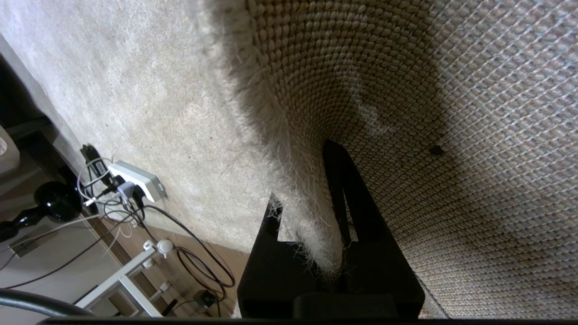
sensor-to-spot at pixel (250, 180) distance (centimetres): 39.4
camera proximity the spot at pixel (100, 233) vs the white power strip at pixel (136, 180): white power strip at pixel (136, 180)
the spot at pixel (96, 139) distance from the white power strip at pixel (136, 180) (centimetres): 24.6
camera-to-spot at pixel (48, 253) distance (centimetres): 159.9
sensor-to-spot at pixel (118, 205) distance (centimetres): 101.2
